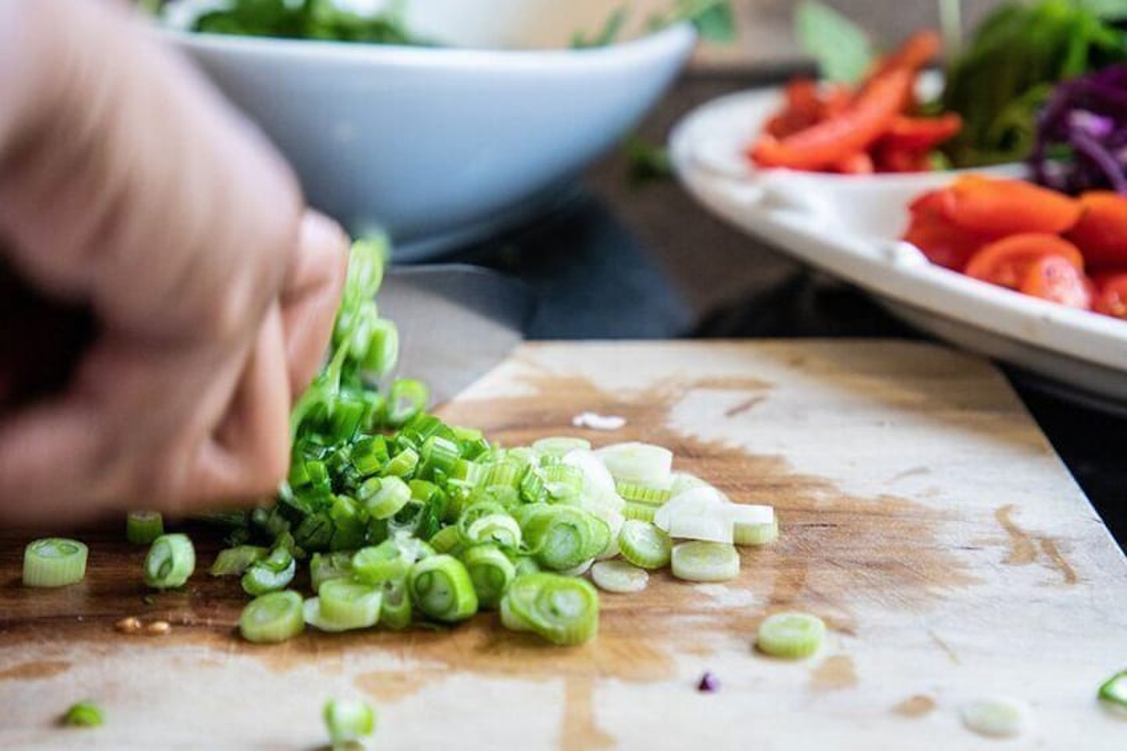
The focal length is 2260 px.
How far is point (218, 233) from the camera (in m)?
0.381
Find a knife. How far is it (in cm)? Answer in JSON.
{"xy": [453, 322], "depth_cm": 57.3}
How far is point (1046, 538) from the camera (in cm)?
49.7
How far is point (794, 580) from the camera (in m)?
0.481
